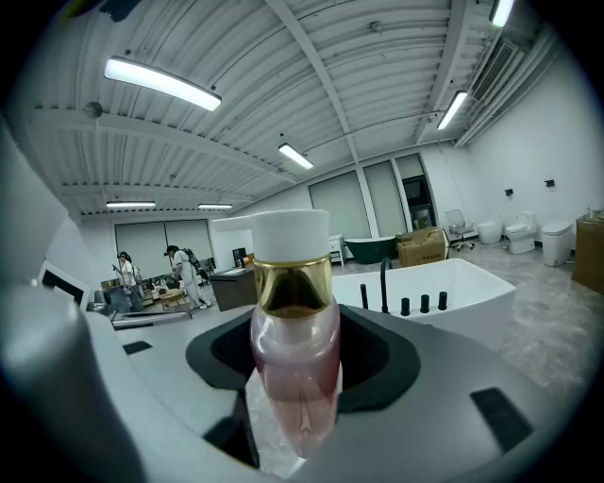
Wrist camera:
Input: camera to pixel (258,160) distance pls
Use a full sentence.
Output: The camera depth at pixel (258,160) is 2.79 metres.
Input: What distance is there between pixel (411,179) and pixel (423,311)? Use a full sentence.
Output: distance from pixel (411,179) to pixel (423,311) is roughly 4.06 metres
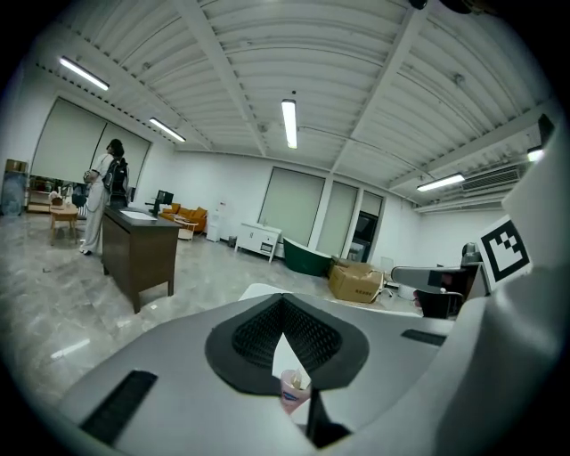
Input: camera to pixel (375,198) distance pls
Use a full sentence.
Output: The camera depth at pixel (375,198) is 3.48 metres.
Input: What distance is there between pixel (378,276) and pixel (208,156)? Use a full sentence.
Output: distance from pixel (378,276) to pixel (208,156) is roughly 5.61 metres
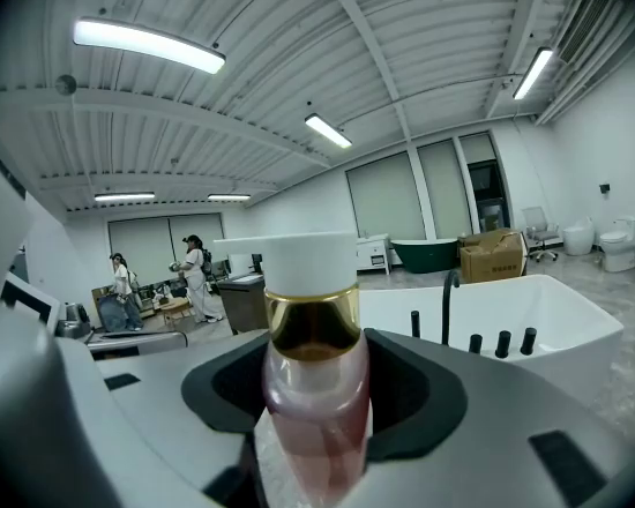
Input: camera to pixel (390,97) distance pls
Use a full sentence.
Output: The camera depth at pixel (390,97) is 1.91 metres.
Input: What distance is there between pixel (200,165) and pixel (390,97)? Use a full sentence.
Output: distance from pixel (200,165) to pixel (390,97) is roughly 3.56 metres
